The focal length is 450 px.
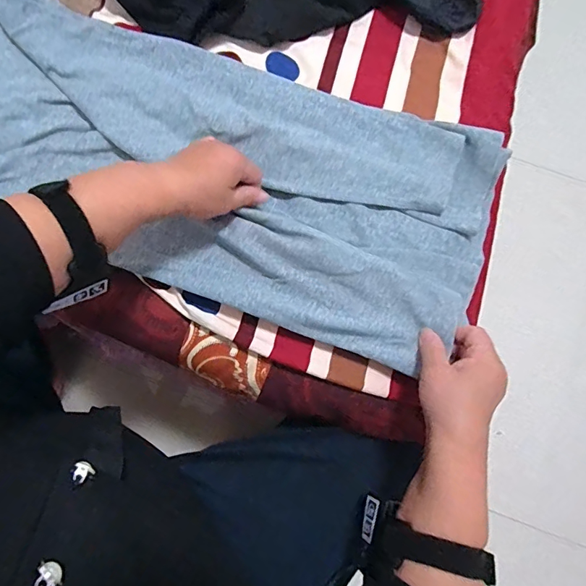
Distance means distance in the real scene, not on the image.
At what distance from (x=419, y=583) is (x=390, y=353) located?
184 mm

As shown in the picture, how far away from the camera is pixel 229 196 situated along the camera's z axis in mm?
408

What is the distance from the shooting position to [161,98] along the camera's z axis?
18.57 inches

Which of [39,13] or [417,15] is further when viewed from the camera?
[417,15]

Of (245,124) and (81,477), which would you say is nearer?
(81,477)

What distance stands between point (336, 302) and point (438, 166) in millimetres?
187

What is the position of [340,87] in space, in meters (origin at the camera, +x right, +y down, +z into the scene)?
(0.051, -0.233, 0.519)

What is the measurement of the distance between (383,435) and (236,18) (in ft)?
1.579

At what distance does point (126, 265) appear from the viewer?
43.7 cm

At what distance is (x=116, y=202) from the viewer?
333 millimetres

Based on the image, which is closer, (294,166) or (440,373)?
(440,373)

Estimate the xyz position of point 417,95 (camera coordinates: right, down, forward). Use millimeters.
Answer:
(138, -224, 528)

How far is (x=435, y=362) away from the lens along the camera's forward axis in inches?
15.77

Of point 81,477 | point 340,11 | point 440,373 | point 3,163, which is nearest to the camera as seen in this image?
point 81,477

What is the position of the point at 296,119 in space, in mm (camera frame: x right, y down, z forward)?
(1, -188, 489)

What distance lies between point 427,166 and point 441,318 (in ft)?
0.539

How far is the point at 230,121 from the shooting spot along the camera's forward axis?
1.533 feet

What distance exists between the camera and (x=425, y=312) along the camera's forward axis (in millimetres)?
449

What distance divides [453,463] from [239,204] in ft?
0.941

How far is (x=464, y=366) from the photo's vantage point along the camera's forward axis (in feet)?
1.301

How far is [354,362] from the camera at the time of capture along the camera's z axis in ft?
1.507

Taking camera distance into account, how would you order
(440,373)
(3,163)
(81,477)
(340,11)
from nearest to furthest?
(81,477) < (440,373) < (3,163) < (340,11)

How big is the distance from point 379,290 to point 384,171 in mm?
132
